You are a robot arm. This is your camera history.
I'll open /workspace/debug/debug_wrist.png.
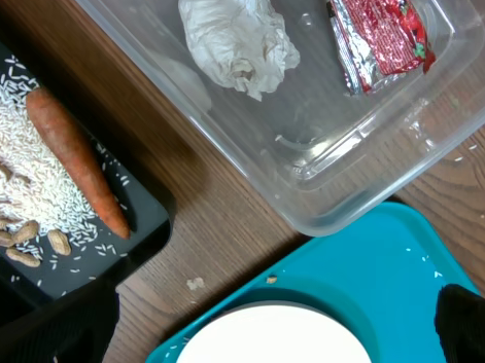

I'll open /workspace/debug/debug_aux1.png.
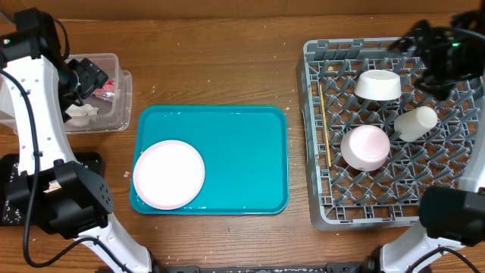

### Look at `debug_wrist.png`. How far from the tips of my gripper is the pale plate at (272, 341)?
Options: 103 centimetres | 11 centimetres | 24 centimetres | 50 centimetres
24 centimetres

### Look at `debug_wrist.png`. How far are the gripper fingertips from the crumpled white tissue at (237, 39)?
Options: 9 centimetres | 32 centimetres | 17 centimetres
17 centimetres

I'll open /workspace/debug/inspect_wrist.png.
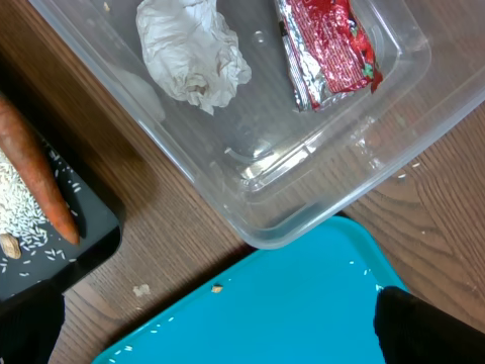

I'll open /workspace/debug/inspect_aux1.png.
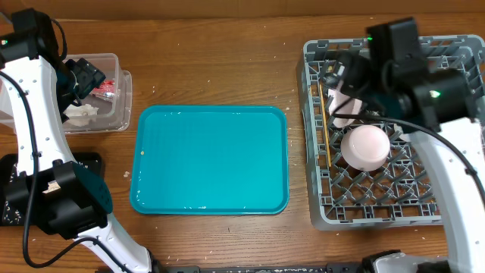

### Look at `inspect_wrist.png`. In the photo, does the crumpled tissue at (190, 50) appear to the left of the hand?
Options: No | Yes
Yes

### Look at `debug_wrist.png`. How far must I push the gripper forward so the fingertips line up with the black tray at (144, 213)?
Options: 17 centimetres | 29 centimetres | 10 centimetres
17 centimetres

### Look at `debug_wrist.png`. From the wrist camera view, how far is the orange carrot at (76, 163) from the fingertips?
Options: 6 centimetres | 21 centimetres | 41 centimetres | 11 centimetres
21 centimetres

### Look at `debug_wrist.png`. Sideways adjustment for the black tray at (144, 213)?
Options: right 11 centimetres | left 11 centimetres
left 11 centimetres

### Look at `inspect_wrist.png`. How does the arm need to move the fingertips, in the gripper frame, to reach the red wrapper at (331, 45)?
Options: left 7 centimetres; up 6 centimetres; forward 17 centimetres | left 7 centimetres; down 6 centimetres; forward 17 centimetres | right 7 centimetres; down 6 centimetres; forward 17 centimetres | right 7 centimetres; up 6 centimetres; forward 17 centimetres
right 7 centimetres; up 6 centimetres; forward 17 centimetres

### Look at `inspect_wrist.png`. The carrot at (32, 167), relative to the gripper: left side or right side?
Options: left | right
left

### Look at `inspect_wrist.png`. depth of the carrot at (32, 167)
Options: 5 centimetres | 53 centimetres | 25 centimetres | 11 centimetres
25 centimetres

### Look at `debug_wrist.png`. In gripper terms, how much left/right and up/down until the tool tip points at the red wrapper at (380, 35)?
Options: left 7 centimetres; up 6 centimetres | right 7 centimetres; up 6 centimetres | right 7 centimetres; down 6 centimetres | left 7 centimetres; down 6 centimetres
right 7 centimetres; up 6 centimetres

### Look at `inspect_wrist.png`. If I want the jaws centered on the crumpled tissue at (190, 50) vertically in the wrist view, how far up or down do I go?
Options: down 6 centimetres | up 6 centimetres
up 6 centimetres

